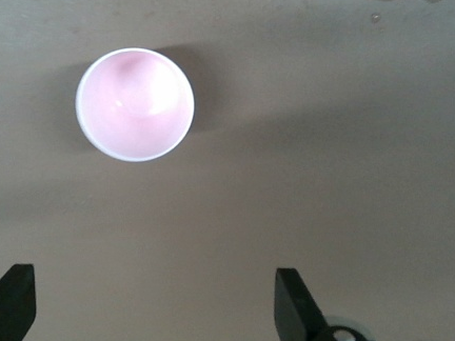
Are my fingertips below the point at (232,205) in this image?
Yep.
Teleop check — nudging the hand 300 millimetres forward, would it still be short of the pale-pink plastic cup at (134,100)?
Nope.
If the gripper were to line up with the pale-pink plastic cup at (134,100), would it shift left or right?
Left.
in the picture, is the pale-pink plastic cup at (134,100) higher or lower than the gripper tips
Higher.
